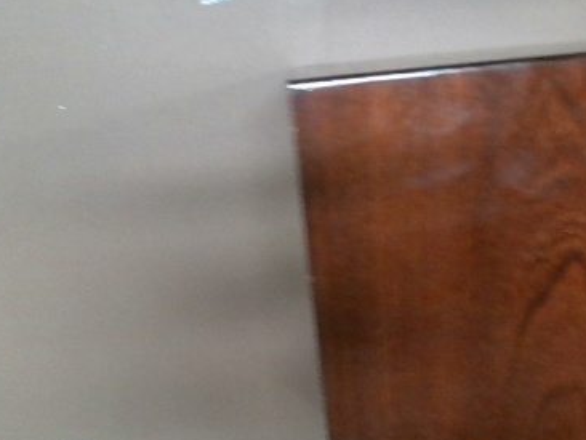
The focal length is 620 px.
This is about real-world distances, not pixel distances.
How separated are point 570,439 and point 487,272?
13.3cm

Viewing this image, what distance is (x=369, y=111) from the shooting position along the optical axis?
1.106 feet

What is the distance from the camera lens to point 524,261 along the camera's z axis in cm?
36.0

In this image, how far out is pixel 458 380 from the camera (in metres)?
0.380

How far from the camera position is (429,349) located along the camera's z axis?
0.375 metres

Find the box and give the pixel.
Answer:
(521, 301)

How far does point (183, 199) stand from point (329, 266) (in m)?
0.240

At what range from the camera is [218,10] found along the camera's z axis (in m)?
0.521

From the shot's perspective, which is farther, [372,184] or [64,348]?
[64,348]

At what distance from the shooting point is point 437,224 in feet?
1.160

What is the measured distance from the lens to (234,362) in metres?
0.606

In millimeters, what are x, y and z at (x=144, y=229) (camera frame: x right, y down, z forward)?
(-134, 9, 571)

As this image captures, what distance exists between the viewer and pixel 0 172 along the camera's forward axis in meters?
0.556

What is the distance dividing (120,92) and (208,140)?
84mm

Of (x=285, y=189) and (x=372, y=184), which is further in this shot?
(x=285, y=189)

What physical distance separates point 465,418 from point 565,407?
0.214 feet

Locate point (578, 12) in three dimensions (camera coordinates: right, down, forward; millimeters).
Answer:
(245, -178, 521)

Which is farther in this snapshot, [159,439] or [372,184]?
[159,439]
